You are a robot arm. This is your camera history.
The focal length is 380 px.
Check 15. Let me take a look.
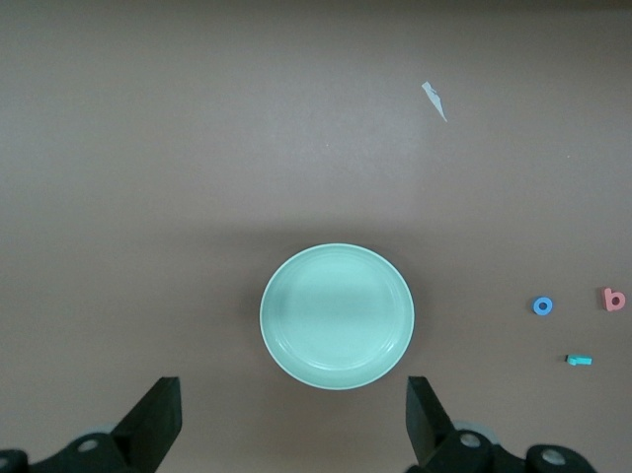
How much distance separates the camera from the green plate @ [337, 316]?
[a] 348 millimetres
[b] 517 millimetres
b
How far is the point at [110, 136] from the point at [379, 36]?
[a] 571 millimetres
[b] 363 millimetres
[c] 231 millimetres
b
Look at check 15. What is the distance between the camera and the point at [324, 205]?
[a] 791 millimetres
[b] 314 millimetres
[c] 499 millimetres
c
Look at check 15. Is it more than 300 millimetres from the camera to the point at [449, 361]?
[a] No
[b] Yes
b
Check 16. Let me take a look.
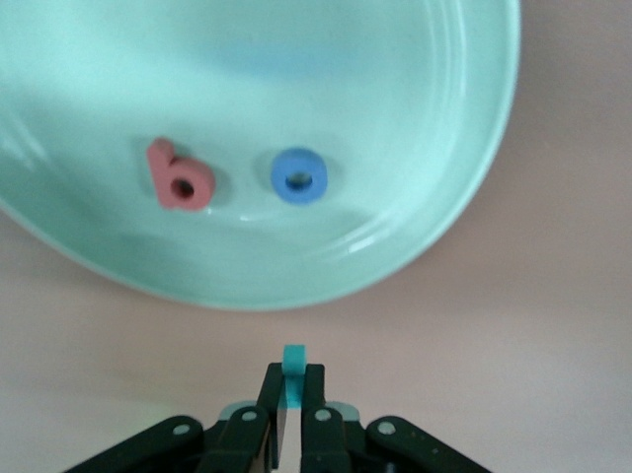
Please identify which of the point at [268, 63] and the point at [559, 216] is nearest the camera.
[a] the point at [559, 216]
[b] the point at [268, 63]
b
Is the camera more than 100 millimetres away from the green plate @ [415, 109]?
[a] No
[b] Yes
b
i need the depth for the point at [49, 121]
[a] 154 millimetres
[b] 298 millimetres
a
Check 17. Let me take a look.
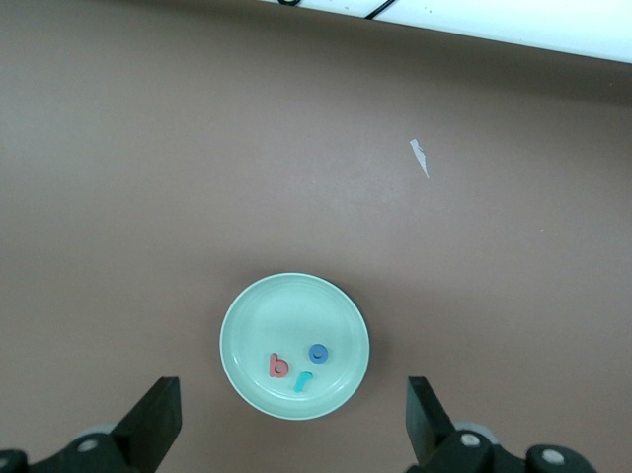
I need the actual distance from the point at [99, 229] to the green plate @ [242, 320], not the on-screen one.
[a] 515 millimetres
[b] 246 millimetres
b
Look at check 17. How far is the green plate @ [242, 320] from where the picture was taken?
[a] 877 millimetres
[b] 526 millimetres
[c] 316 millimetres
b
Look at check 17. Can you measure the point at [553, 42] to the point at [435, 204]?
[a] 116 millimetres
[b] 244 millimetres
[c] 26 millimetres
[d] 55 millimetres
b
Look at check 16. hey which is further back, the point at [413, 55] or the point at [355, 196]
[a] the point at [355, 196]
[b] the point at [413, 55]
a
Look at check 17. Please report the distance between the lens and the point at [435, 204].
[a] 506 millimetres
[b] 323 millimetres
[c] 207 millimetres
a
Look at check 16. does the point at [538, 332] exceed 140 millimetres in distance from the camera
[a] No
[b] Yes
b
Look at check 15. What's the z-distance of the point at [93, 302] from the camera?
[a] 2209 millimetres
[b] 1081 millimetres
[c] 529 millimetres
c
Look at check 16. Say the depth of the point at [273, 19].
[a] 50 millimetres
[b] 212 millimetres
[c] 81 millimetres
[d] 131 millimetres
d
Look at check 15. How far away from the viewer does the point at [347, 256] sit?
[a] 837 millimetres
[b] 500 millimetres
b
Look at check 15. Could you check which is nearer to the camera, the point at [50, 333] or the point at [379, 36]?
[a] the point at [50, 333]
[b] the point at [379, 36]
b
